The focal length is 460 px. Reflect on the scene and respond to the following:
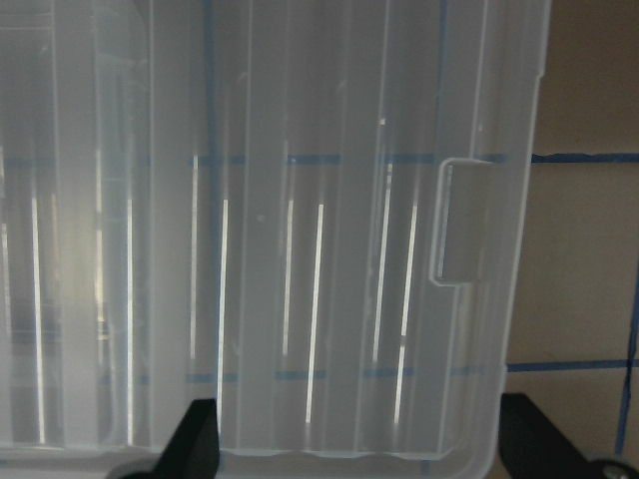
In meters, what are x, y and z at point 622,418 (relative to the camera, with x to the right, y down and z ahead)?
(0.363, 0.216, 0.556)

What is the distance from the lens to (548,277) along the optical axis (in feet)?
1.707

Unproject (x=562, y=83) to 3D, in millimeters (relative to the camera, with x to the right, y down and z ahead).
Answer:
(252, -164, 485)

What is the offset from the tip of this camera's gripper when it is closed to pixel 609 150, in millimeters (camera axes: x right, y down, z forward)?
(299, -154, 340)

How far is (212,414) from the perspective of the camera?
0.140m

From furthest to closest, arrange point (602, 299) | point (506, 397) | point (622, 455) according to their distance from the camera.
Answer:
point (622, 455), point (602, 299), point (506, 397)

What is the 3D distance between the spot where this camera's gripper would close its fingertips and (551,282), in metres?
0.437

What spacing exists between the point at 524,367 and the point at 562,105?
0.295 meters

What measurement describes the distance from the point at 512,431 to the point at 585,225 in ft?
1.477

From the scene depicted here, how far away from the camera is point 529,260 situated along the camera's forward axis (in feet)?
1.692

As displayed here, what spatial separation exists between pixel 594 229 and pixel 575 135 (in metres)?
0.106

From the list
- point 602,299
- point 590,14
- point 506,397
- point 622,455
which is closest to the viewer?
point 506,397

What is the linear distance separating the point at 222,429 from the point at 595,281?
43.0 centimetres

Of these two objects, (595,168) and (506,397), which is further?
(595,168)

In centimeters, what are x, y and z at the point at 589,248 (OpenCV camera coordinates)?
(29.9, 1.1, 51.7)

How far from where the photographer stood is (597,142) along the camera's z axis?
498 millimetres

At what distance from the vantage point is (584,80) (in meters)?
0.486

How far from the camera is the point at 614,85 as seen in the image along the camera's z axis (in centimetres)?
48.8

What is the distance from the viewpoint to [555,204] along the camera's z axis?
0.507 meters

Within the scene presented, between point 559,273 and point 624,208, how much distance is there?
3.96 inches

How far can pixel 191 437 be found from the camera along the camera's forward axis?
0.121m

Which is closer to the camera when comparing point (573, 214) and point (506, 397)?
point (506, 397)

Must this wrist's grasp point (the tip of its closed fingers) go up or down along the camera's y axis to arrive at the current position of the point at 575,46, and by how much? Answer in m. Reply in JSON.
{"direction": "up", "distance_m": 0.258}

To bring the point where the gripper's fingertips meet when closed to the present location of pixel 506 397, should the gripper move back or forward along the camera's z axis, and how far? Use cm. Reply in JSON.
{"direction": "back", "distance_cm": 1.9}

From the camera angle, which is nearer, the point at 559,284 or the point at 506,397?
the point at 506,397

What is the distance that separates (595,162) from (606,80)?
0.085m

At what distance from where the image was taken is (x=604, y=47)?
1.578 feet
